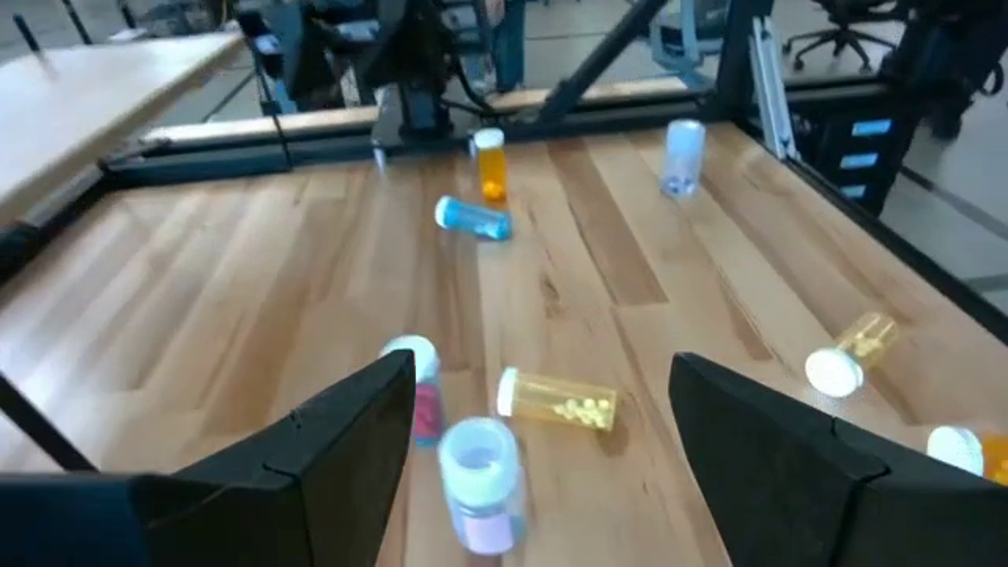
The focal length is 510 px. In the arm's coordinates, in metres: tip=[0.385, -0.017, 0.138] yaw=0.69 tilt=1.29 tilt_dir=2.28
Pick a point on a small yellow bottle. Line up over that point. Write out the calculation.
Small yellow bottle: at (838, 363)
Going straight down, the gripper lands: below the picture
Gap right in the picture ~ 0.169 m
Gap up in the picture ~ 0.132 m
Picture right, in the arm's axes = (cos(yaw), sin(yaw)) = (cos(0.69), sin(0.69)) = (0.771, 0.637)
Picture up, in the arm's axes = (-sin(yaw), cos(yaw)) = (-0.637, 0.771)
Move = gap right * picture right + gap up * picture up = 0.169 * (0.771, 0.637) + 0.132 * (-0.637, 0.771) = (0.046, 0.209) m
Target = tip + move = (0.385, -0.017) + (0.046, 0.209) = (0.431, 0.192) m
Length of the move = sqrt(0.046**2 + 0.209**2) = 0.214 m
Lined up before the move (within 0.02 m)? 0.214 >= 0.02, so no
